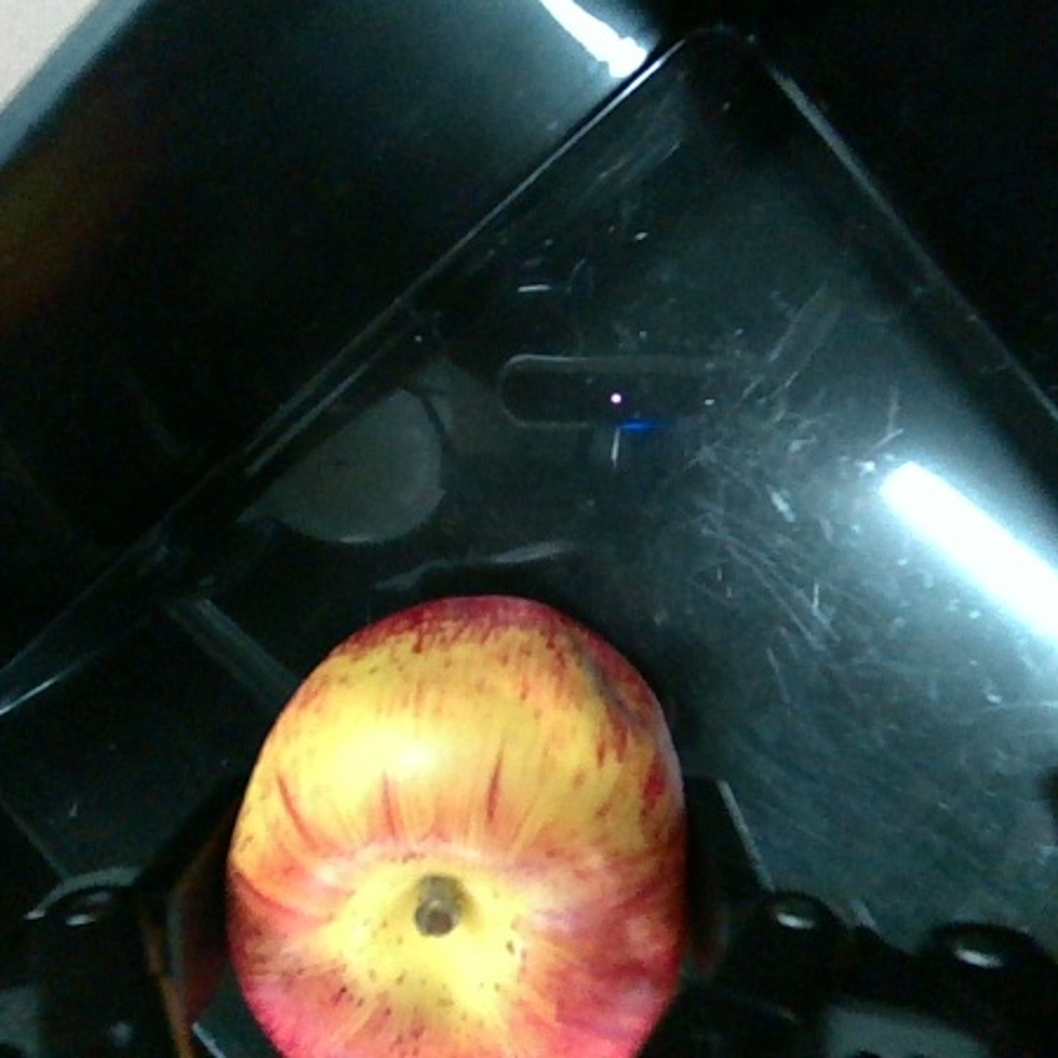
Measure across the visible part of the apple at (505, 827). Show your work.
Actual size ≈ 6.4 cm
Edge pixels: (236, 827), (685, 827)
Size in pixels = 685 − 236 = 449 px
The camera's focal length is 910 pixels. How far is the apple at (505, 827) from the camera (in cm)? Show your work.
Distance from the camera = focal length × actual size / size in pixels = 910 × 6.4 / 449 = 13.0 cm
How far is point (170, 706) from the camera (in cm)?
19.0
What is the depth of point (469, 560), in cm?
17.8
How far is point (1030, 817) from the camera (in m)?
0.17
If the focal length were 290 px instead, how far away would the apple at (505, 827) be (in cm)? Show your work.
Distance from the camera = focal length × actual size / size in pixels = 290 × 6.4 / 449 = 4.1 cm
